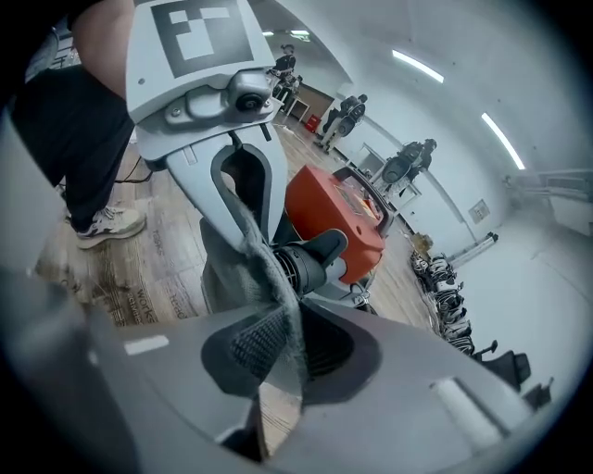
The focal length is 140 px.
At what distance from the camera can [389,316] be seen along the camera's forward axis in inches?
32.06

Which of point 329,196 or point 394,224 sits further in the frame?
point 394,224

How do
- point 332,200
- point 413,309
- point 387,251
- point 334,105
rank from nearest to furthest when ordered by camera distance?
point 332,200 < point 413,309 < point 387,251 < point 334,105

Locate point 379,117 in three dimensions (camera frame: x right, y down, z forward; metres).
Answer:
(2.521, -3.463, 3.112)

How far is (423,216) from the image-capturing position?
10.314 feet

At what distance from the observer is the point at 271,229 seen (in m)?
0.139

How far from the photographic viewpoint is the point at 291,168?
4.245 ft

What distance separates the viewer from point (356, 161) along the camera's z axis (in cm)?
407.3

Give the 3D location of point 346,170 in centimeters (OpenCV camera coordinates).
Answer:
(9.7, -11.6, 24.2)

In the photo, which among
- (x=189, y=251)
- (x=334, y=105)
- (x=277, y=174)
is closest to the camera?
(x=277, y=174)

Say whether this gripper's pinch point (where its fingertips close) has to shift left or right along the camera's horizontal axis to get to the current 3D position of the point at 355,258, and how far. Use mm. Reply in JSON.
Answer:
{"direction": "right", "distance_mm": 91}

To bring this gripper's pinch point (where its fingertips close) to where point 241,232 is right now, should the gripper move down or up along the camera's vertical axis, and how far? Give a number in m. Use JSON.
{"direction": "up", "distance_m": 0.053}

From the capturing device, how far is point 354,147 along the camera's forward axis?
13.031ft

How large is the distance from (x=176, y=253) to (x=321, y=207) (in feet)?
1.626

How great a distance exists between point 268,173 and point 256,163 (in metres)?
0.015

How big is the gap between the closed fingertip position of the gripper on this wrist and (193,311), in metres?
0.413

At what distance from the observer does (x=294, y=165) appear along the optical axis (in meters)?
1.393

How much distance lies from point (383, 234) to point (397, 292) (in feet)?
4.235

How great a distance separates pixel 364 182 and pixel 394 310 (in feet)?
3.797

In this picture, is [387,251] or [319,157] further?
[319,157]

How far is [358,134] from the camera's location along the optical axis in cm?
373.9

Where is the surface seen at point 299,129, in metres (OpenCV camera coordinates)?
(0.124, -2.789, 3.280)

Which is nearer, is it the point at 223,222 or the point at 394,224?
the point at 223,222

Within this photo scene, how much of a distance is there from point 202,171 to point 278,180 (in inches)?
2.72

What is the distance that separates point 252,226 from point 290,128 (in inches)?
138.84

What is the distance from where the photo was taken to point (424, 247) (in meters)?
2.932

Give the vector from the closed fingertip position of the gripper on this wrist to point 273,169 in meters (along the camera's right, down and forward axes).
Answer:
(-0.014, -0.114, 0.022)
